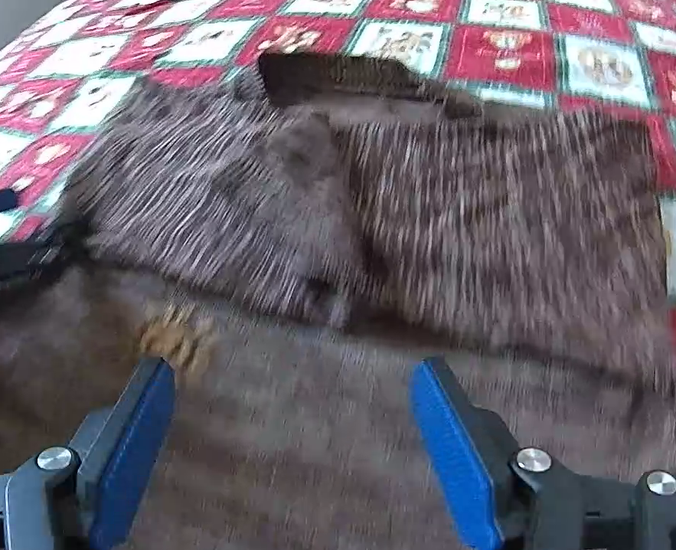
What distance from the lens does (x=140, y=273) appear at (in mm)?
252

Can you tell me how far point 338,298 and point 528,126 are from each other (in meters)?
0.167

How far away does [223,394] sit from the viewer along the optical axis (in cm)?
20.3

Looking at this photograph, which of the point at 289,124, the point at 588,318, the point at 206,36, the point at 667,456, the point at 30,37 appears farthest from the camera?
the point at 30,37

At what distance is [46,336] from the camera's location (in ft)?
0.765

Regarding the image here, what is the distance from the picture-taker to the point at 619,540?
0.211 feet

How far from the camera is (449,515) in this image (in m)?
0.155

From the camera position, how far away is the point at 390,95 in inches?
12.61

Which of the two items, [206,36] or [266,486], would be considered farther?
[206,36]

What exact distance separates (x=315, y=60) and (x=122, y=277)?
207 mm

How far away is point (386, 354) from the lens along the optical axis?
0.203 metres

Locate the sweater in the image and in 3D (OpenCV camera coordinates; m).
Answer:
(362, 205), at (0.013, -0.037, 0.252)

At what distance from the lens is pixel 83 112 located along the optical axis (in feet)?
1.289

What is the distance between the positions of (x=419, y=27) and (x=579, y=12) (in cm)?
19.0

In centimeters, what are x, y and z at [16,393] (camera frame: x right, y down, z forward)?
(-17.6, 7.0, 21.1)

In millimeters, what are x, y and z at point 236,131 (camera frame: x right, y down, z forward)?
(-69, -98, 306)

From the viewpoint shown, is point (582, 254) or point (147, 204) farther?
point (147, 204)

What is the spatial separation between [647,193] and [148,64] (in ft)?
1.464
